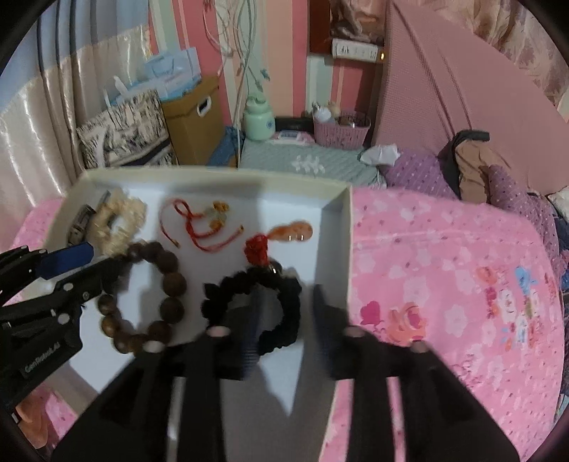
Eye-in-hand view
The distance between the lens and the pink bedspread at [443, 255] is 0.156 m.
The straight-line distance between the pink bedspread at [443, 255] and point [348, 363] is 0.147 m.
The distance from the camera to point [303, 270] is 0.160 m.
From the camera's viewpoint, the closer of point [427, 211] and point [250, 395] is point [250, 395].
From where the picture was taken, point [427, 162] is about 0.596 m away.
